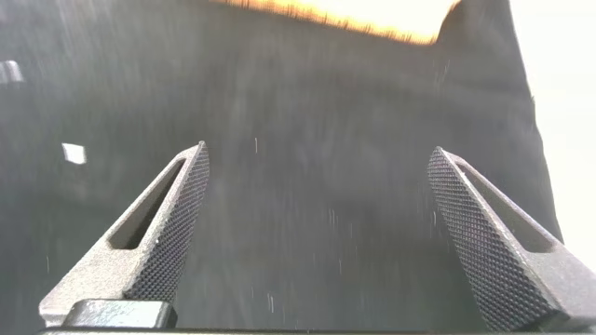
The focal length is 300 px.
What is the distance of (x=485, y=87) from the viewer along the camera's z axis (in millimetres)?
380

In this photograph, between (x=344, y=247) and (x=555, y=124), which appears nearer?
(x=344, y=247)

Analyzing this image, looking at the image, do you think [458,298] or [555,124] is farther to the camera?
[555,124]

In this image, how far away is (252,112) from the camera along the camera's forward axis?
1.091ft

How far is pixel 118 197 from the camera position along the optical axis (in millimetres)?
279

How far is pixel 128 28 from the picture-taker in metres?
0.373

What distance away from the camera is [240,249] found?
266 millimetres

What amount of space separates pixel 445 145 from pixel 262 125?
20.3cm

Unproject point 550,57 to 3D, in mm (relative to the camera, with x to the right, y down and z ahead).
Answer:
(358, -160, 420)

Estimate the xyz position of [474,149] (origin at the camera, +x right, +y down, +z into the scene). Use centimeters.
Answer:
(19.9, -2.4, 33.5)

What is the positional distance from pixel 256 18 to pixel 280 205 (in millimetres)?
264

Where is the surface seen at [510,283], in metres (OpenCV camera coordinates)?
(0.059, 0.031, 0.082)

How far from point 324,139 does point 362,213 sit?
8.9 cm

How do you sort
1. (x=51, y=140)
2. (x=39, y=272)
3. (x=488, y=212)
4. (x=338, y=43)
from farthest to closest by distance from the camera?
(x=338, y=43)
(x=51, y=140)
(x=39, y=272)
(x=488, y=212)

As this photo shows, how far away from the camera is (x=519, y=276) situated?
79mm

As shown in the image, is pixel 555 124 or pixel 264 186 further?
pixel 555 124

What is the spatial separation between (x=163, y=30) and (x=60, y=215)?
24.6cm

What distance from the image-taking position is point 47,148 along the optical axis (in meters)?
0.295

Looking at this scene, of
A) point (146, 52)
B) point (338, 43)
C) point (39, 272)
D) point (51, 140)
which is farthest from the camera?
point (338, 43)

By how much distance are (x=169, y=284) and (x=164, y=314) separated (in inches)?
1.03

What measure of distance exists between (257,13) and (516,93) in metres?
0.352

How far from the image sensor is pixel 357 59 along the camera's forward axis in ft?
1.255

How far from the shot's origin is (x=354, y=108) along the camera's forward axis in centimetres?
34.6
